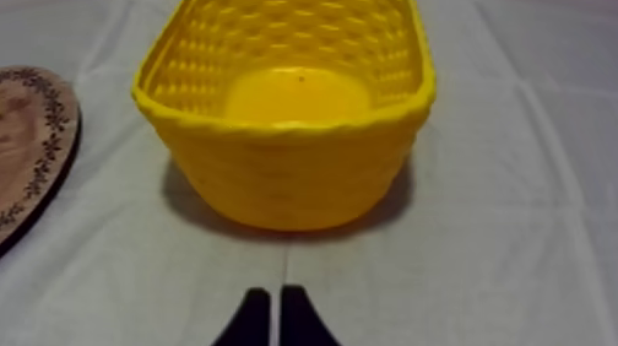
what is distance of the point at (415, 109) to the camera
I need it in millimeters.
roughly 245 millimeters
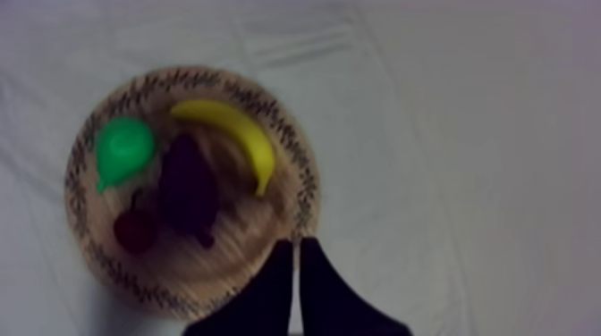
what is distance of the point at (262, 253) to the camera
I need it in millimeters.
roughly 400 millimeters
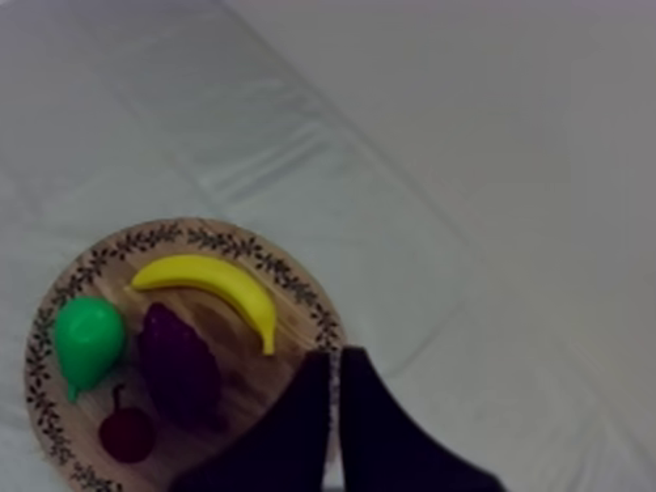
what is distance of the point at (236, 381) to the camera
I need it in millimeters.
roughly 446 millimeters
